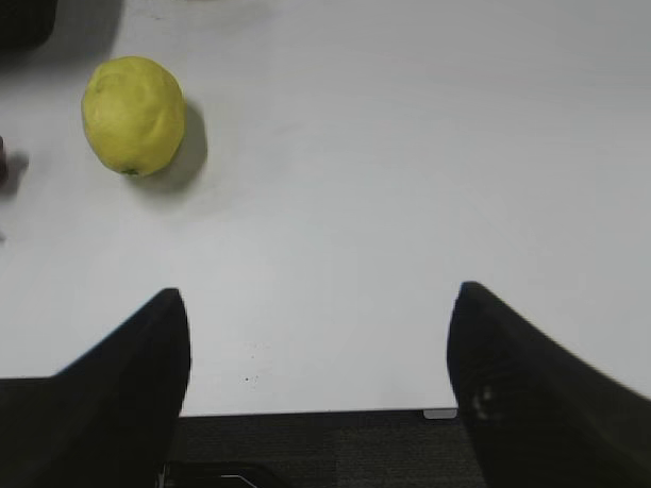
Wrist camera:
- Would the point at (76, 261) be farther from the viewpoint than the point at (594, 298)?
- yes
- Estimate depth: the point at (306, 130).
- 380 mm
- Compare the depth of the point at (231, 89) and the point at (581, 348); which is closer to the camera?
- the point at (581, 348)
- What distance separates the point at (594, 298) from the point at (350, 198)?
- 160 mm
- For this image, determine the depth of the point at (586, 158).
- 344 mm
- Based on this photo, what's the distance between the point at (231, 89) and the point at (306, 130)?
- 72 mm
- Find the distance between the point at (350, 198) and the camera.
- 355 mm
